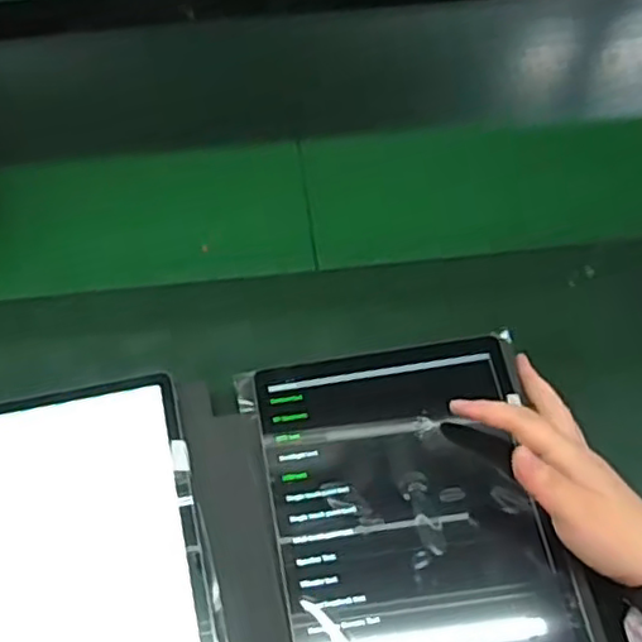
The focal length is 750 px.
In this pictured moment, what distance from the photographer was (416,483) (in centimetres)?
45.9

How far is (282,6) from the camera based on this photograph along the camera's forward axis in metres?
0.769

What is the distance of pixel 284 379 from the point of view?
495 millimetres

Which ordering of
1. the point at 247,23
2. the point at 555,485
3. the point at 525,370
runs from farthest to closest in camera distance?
1. the point at 247,23
2. the point at 525,370
3. the point at 555,485

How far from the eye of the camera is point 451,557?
43.6 centimetres

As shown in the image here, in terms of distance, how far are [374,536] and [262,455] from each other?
86 mm

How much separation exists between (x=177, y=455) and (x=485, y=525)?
0.634 ft

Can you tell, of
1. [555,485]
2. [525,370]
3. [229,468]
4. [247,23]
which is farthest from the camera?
[247,23]

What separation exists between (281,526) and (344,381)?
0.108 metres

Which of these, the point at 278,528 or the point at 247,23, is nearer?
the point at 278,528

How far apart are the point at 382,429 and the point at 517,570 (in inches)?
4.60

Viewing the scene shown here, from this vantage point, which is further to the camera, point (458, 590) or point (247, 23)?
point (247, 23)

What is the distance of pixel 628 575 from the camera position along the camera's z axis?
0.407 meters

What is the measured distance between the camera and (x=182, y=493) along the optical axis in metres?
0.448

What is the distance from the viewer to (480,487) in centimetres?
45.8

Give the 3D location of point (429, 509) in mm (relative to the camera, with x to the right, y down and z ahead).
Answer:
(65, 116, 450)

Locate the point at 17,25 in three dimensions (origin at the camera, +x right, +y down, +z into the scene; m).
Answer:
(-0.257, -0.243, 0.657)

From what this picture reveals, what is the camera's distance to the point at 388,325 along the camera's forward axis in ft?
1.912

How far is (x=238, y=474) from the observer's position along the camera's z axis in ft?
1.495

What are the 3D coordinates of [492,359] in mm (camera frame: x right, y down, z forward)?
(113, 28, 507)

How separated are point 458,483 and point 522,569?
6.3cm

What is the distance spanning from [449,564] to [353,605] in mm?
62
